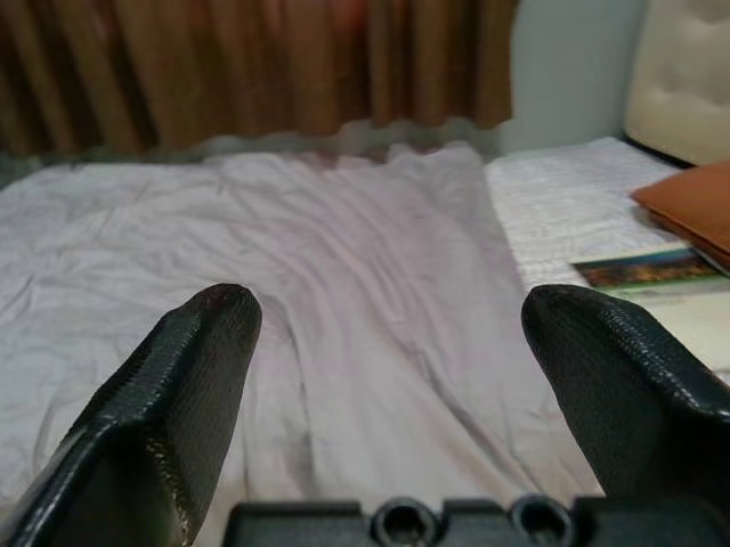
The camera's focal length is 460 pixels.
Is point column 363, row 441 farther from the camera than point column 249, row 204, or is it the other way around? Tell me briefly. -> Looks like point column 249, row 204.
How far does the camera sit from point column 502, row 449? [millimetres] Answer in a sentence. -> I'd say 468 millimetres.
Is it the case that point column 363, row 298 is closer to the camera than point column 38, row 458? (Y/N) -> N
Quick check: how far is point column 502, row 449 from point column 363, row 441? [millimetres] Tell me briefly. -> About 143 millimetres apart.
In three-dimensional space, how far apart are point column 235, row 279 and point column 249, row 204? [millimetres] Tell me briefly. -> About 315 millimetres apart.
